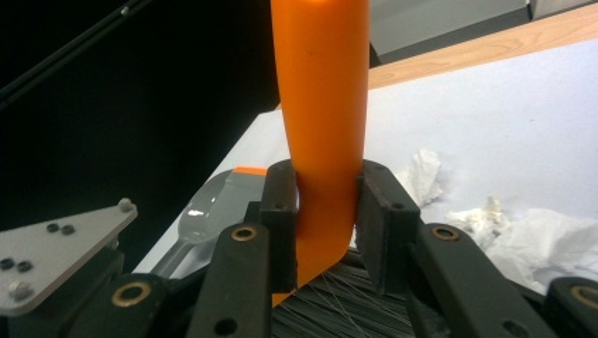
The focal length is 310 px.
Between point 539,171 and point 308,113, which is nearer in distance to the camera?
point 308,113

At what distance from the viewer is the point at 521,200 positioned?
211mm

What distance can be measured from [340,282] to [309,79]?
20.6 cm

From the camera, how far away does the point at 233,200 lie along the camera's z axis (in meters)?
0.457

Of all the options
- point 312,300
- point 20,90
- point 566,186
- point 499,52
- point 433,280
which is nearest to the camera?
point 433,280

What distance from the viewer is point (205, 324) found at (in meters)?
0.047

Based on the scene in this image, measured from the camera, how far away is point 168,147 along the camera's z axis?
745mm

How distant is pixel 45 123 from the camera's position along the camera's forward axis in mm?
596

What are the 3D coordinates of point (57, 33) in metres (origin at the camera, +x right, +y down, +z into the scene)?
(-0.491, -0.276, 0.619)

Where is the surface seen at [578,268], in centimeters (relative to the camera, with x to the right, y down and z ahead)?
(15.4, 5.5, 16.7)

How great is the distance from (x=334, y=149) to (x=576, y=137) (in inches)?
9.14

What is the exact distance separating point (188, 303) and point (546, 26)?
46.4 centimetres

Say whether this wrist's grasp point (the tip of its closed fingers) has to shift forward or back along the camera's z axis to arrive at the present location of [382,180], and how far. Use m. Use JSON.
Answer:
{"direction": "back", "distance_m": 0.023}

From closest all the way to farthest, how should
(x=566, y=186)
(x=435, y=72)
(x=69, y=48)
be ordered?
1. (x=566, y=186)
2. (x=435, y=72)
3. (x=69, y=48)

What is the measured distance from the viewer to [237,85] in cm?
88.4

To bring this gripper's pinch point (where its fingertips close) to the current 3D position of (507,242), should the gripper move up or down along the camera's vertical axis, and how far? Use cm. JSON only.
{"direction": "down", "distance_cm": 3.7}

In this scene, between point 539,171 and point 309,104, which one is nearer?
point 309,104

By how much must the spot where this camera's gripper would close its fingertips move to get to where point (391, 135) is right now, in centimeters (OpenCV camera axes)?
(9.6, -4.3, 23.3)

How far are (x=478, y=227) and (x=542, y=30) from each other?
0.297 metres

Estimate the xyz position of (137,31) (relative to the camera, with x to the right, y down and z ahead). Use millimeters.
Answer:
(-374, -319, 708)

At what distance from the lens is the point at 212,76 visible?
832mm

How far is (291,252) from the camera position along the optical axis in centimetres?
7.7

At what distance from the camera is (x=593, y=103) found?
0.755 feet

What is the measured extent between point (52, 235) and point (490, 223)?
24.3 centimetres

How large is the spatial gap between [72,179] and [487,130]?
28.34 inches

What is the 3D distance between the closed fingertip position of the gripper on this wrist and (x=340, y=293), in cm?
16.1

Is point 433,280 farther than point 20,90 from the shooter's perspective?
No
